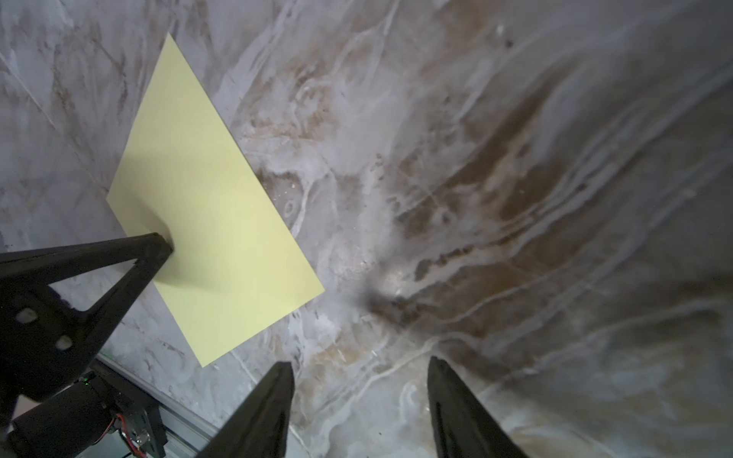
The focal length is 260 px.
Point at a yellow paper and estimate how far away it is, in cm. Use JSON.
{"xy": [235, 277], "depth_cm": 15.2}
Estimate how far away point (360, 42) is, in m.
0.090
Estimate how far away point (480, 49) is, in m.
0.076
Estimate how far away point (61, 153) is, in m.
0.218
